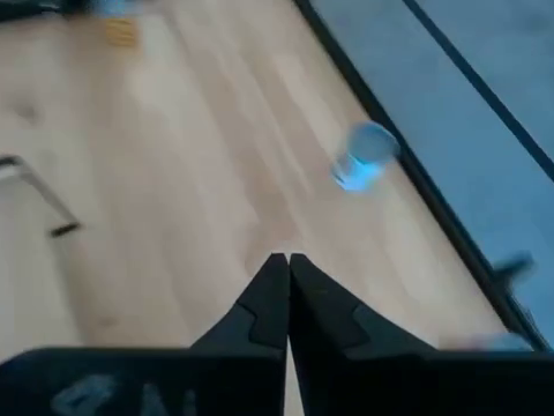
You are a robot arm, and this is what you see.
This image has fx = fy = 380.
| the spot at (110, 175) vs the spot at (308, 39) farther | The spot at (308, 39). |
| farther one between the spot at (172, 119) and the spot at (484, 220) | The spot at (484, 220). |
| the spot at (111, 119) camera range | 554 mm. |
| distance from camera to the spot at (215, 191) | 534 mm. |
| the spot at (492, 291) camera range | 524 mm. |
